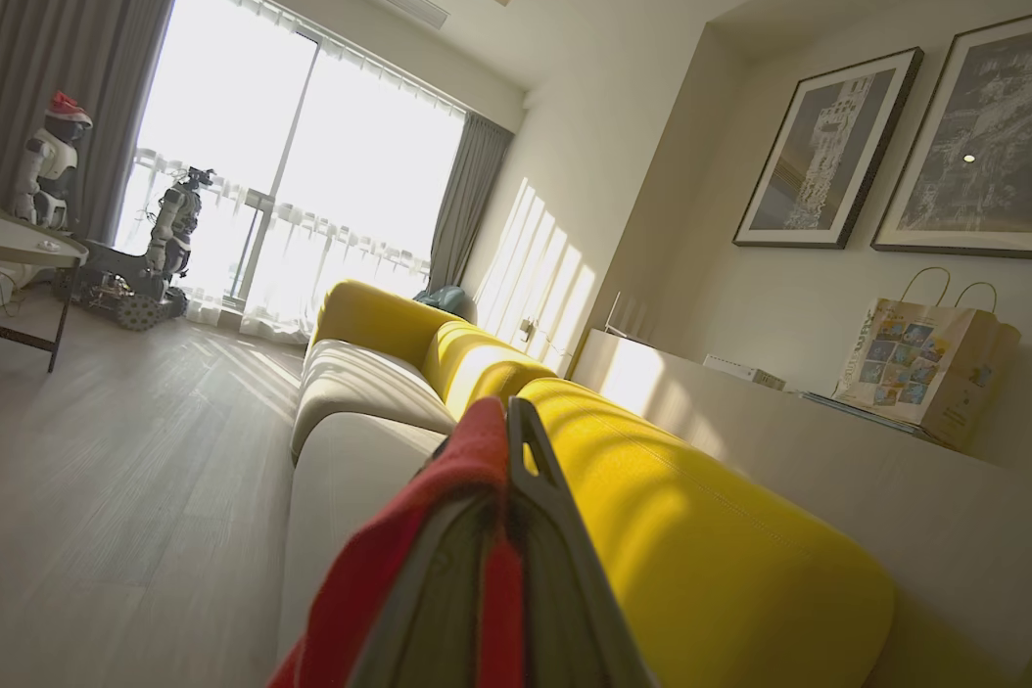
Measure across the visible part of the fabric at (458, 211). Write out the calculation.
Real size ≈ 140.1 cm
Opposite edges: (431, 290), (491, 122)
Apparent size = sqrt((491 - 431)^2 + (290 - 122)^2) = 178 px
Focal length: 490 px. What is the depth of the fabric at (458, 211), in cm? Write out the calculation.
Distance = focal length * real size / apparent size = 490 * 140.1 / 178 = 385.7 cm
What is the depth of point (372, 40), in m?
3.424
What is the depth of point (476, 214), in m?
3.887
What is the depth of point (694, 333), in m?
1.938
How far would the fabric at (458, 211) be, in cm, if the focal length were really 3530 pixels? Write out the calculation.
Distance = focal length * real size / apparent size = 3530 * 140.1 / 178 = 2778.4 cm
